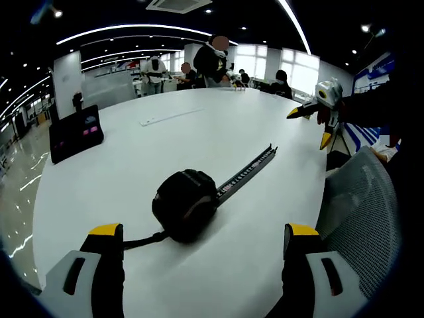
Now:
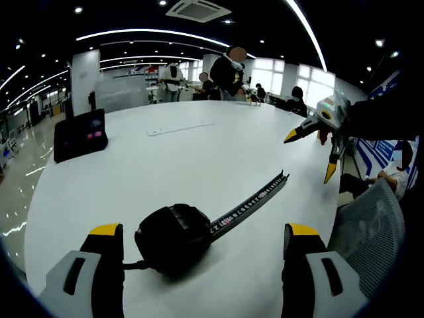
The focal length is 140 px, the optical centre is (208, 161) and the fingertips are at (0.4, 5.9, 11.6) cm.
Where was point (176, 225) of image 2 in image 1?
[190, 184]
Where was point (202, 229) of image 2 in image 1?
[211, 188]
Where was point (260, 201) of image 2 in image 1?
[254, 170]
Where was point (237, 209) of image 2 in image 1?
[235, 177]
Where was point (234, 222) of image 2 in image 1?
[234, 188]
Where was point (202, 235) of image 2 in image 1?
[210, 195]
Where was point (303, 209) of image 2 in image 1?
[293, 176]
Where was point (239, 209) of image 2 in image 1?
[236, 177]
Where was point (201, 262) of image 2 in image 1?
[210, 225]
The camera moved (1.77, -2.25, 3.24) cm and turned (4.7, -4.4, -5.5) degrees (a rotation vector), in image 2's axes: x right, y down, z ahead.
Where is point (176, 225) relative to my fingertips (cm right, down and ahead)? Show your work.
In image 1: (190, 184)
Lens distortion: too large to triangulate
Depth by eye ≈ 11.2 cm
Right of the camera ≈ -2.8 cm
Down from the camera ≈ 5.6 cm
Offset = (right, down, depth) - fingertips = (-2.8, 5.6, 11.2) - (0.4, 5.9, 11.6) = (-3.2, -0.3, -0.4) cm
Between the fingers? maybe
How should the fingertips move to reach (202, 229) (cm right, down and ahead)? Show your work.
In image 1: (211, 188)
Lens distortion: too large to triangulate
Depth by eye ≈ 12.6 cm
Right of the camera ≈ -0.6 cm
Down from the camera ≈ 6.6 cm
Offset = (right, down, depth) - fingertips = (-0.6, 6.6, 12.6) - (0.4, 5.9, 11.6) = (-1.0, 0.7, 1.0) cm
Between the fingers? maybe
